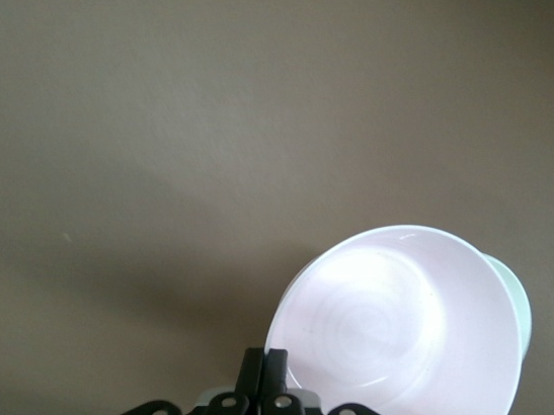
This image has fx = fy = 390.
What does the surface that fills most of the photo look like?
It is a plain, smooth, brownish-grey surface.
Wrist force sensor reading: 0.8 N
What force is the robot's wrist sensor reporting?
0.8 N
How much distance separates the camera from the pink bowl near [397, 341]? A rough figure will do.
196mm.
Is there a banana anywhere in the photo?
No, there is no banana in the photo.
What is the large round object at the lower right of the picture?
A pinkish-white bowl
